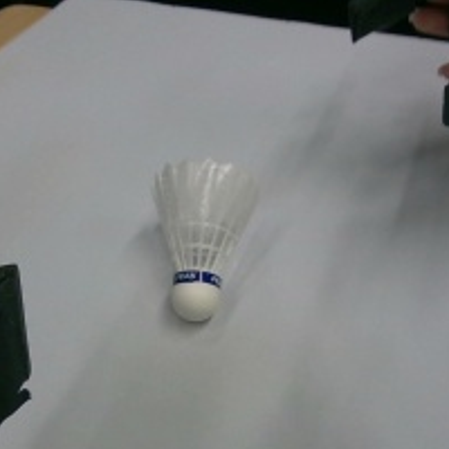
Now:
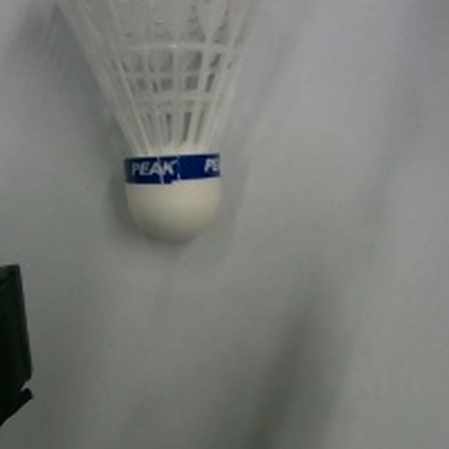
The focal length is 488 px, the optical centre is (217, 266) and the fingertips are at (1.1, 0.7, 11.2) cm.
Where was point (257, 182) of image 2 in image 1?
[243, 305]
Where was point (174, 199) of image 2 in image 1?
[195, 290]
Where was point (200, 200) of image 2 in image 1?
[207, 293]
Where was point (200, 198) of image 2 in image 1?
[207, 292]
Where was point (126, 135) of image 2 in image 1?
[176, 264]
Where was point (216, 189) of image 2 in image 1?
[217, 292]
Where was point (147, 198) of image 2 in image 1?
[181, 290]
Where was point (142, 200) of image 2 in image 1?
[178, 292]
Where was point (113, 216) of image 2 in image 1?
[162, 314]
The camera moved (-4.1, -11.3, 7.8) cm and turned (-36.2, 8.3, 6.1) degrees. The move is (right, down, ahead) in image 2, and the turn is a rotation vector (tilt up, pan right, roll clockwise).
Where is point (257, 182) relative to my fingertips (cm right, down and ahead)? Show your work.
Match in image 1: (243, 305)
Lens distortion: small
Corrected for the turn = (243, 305) rotated by (36.2, -8.3, -6.1) degrees = (154, -34)
Parallax in y = -34 - 182 = -216 px
Pixels from centre = -34 - 266 = -300 px
Depth = (focal length * move down - pixels from centre * move ahead) / parallax = (488 * (-11.3) - (-300) * 7.8) / (-216) = (-5514.4 - (-2340)) / (-216) = -3174.4 / (-216) = 14.7 cm
Right of the camera = (x - centre x) * depth / focal length = (257 - 217) * 14.7 / 488 = 1.2 cm
Down from the camera = (y - centre y) * depth / focal length = (182 - 266) * 14.7 / 488 = -2.5 cm
From the fingertips = (right, down, depth) - fingertips = (1.2, -2.5, 14.7) - (1.1, 0.7, 11.2) = (0.1, -3.2, 3.5) cm
Between the fingers? no
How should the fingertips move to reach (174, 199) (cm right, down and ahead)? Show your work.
Match in image 1: (195, 290)
Lens distortion: small
Corrected for the turn = (195, 290) rotated by (36.2, -8.3, -6.1) degrees = (93, -51)
Parallax in y = -51 - 199 = -250 px
Pixels from centre = -51 - 266 = -317 px
Depth = (focal length * move down - pixels from centre * move ahead) / parallax = (488 * (-11.3) - (-317) * 7.8) / (-250) = (-5514.4 - (-2472.6)) / (-250) = -3041.8 / (-250) = 12.2 cm
Right of the camera = (x - centre x) * depth / focal length = (174 - 217) * 12.2 / 488 = -1.1 cm
Down from the camera = (y - centre y) * depth / focal length = (199 - 266) * 12.2 / 488 = -1.7 cm
From the fingertips = (right, down, depth) - fingertips = (-1.1, -1.7, 12.2) - (1.1, 0.7, 11.2) = (-2.2, -2.4, 1.0) cm
Between the fingers? no
